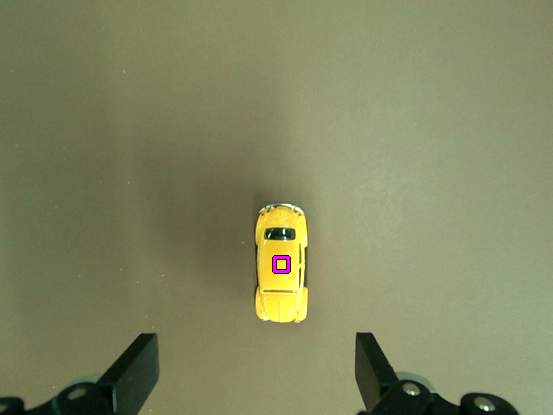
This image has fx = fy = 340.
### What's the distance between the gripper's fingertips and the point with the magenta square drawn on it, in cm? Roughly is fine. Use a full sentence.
Right now, the point with the magenta square drawn on it is 11 cm from the gripper tips.

